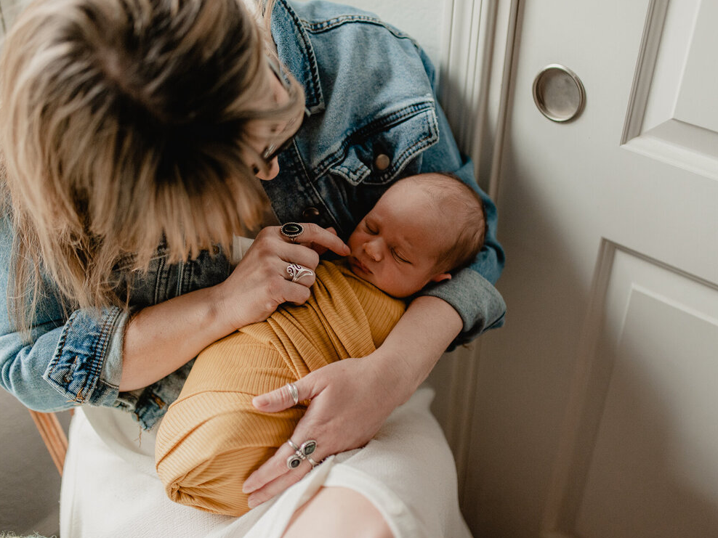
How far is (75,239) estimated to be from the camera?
0.74m

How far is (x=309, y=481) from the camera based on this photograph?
0.72 meters

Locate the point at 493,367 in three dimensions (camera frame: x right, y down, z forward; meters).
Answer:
(0.24, 0.17, 1.16)

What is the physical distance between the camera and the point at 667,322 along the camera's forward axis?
0.89 metres

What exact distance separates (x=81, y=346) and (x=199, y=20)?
1.40 feet

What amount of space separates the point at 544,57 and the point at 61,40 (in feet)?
1.90

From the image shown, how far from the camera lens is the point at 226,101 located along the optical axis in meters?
0.57

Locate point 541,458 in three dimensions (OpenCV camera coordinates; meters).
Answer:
(0.32, 0.34, 1.17)

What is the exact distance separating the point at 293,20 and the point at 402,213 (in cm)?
28

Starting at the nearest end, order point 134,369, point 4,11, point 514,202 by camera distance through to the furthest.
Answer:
1. point 4,11
2. point 134,369
3. point 514,202

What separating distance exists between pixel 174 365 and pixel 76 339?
0.38 feet

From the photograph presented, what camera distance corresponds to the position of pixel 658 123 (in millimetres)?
787

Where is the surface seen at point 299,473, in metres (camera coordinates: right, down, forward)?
(-0.07, 0.23, 0.74)

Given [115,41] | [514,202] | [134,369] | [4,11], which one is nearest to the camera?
[115,41]

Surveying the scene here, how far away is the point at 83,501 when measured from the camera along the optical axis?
3.11 feet

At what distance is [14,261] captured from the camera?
771mm

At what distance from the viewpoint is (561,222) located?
0.94 metres

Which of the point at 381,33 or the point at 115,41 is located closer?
the point at 115,41

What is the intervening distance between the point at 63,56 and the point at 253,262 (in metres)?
0.34

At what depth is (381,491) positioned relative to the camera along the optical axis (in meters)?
0.72

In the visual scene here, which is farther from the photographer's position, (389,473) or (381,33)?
(381,33)

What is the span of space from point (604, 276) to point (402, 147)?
345 millimetres

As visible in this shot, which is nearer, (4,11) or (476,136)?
(4,11)
